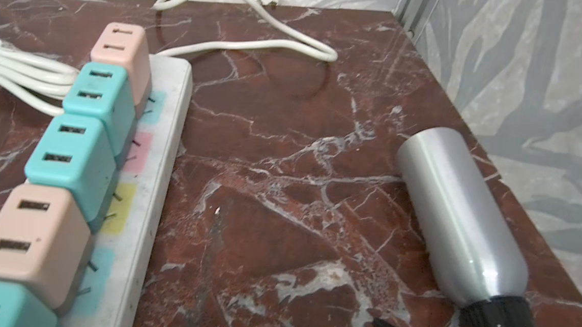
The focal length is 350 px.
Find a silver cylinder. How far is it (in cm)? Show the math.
Pixel: (475, 253)
Endpoints: (430, 128), (490, 297)
Apparent size = sqrt((490 - 430)^2 + (297 - 128)^2) = 179 px
Real size: about 11.2 cm
Distance from the camera = focal length * real size / apparent size = 350 * 11.2 / 179 = 21.9 cm
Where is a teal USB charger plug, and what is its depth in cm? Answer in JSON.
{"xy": [98, 96], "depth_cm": 18.8}
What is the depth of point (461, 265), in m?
0.20
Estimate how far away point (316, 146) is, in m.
0.29
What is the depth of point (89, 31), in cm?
35.1
